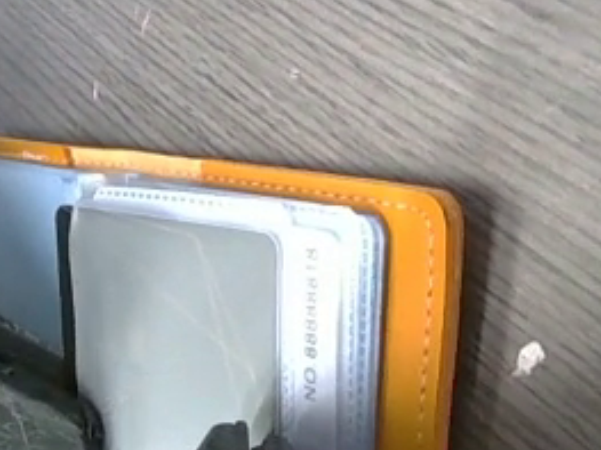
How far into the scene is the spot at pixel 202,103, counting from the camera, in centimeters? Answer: 17.1 cm
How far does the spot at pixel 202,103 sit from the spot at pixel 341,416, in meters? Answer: 0.067 m
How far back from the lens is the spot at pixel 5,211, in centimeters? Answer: 20.1 cm
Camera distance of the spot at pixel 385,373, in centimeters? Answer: 13.4 cm
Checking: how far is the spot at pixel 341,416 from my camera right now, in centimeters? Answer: 13.8 cm
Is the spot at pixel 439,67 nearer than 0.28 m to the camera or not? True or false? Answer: true
